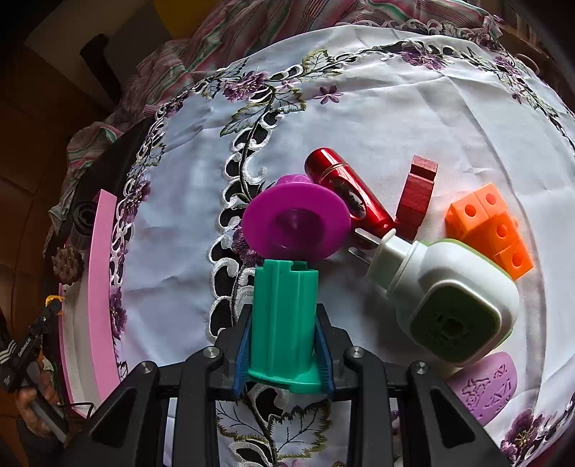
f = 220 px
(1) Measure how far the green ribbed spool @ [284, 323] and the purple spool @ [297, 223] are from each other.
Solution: Best guess: 5.1cm.
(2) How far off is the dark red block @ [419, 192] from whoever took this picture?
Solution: I'd say 9.6cm.
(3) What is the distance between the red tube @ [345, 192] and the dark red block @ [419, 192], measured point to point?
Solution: Estimated: 4.2cm.
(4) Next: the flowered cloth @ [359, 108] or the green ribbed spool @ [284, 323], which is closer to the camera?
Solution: That's the green ribbed spool.
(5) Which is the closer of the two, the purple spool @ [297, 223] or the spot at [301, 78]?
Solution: It's the purple spool @ [297, 223].
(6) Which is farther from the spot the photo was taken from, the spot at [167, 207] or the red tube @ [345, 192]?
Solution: The spot at [167, 207] sits farther back.
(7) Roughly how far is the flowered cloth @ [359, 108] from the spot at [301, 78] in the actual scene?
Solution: About 9.2cm apart.
